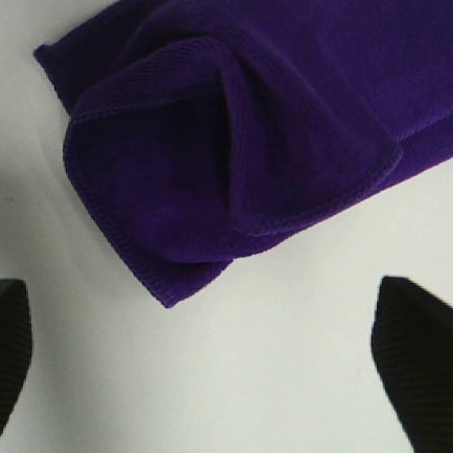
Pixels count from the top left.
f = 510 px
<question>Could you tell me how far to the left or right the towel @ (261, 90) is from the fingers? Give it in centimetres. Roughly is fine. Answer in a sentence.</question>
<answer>The horizontal offset in the image from the tool tip to the towel @ (261, 90) is 2 cm right.</answer>
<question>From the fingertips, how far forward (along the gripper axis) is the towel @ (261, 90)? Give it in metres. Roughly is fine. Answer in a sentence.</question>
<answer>The approach-axis offset between the TCP and the towel @ (261, 90) is 0.09 m.</answer>
